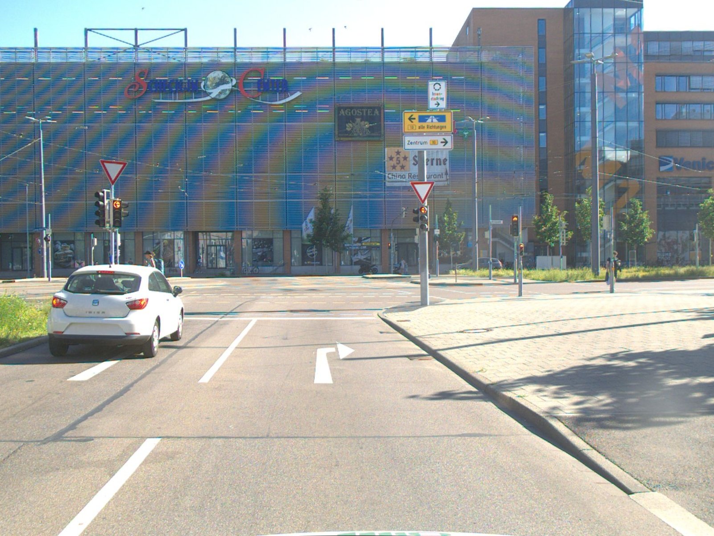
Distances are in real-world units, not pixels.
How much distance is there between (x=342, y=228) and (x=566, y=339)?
57255mm

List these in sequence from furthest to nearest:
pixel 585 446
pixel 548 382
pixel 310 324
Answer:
1. pixel 310 324
2. pixel 548 382
3. pixel 585 446

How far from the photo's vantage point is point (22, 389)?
28.9 ft

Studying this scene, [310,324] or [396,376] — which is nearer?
[396,376]

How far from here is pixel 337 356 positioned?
12153 mm

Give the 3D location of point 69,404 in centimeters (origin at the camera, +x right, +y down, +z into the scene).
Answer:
(-316, 143, 793)

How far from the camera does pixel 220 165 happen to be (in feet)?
256

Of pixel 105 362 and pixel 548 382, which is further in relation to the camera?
pixel 105 362

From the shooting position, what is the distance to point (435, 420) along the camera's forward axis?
24.2 feet

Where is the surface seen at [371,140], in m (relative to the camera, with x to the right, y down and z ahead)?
(1.63, -13.13, 78.08)

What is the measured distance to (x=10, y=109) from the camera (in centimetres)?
7722

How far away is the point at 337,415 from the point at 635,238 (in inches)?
2830

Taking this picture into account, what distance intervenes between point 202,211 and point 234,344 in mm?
66102

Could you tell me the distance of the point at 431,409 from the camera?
25.8 feet

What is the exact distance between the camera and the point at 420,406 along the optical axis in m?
8.14

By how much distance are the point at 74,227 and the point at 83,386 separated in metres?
73.9

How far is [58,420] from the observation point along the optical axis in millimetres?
7259

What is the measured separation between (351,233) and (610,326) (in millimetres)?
62753

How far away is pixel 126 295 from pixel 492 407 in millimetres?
6146

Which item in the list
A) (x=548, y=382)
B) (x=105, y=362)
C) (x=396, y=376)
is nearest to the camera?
(x=548, y=382)

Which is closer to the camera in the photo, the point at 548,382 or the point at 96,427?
the point at 96,427

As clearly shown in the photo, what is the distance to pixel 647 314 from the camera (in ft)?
55.3

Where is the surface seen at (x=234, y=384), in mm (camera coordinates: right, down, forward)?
(-1600, 1449, 9411)
